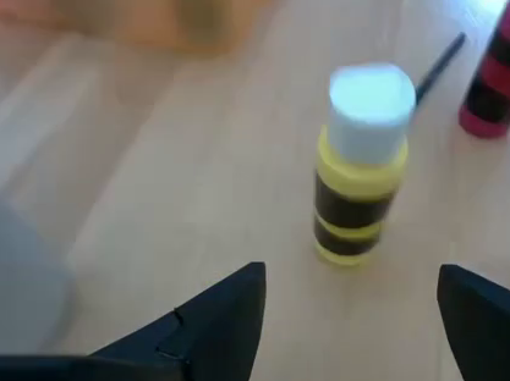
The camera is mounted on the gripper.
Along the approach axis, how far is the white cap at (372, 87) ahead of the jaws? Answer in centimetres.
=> The white cap at (372, 87): 3.2 cm.
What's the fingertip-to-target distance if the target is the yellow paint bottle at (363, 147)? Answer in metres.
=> I estimate 0.043 m.
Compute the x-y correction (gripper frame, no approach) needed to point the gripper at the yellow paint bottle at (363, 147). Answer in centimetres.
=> It's 0.5 cm to the right and 3.2 cm up.
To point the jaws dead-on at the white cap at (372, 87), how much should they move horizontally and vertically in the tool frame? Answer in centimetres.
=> To center the white cap at (372, 87) on the tool axis, the gripper moves 0.8 cm to the right and 5.0 cm up.
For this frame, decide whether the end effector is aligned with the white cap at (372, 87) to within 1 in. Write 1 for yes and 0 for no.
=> 0
